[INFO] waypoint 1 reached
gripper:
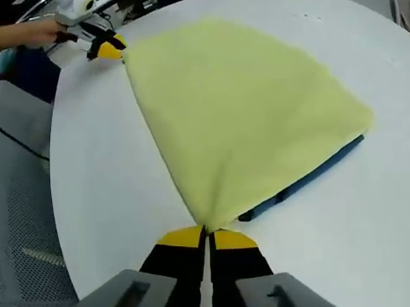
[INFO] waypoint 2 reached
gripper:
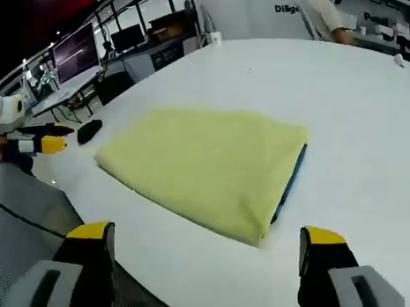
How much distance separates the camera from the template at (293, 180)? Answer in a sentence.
The template at (293, 180) sits 226 millimetres from the camera.
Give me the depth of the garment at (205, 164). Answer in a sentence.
From the viewpoint of this photo, the garment at (205, 164) is 282 millimetres away.
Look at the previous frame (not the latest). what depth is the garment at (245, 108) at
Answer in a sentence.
The depth of the garment at (245, 108) is 169 millimetres.
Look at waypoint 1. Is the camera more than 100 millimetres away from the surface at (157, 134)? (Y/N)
Y.
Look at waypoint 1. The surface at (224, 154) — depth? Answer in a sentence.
The depth of the surface at (224, 154) is 148 millimetres.
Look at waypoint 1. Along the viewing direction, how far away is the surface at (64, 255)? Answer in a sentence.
The distance from the camera to the surface at (64, 255) is 131 millimetres.
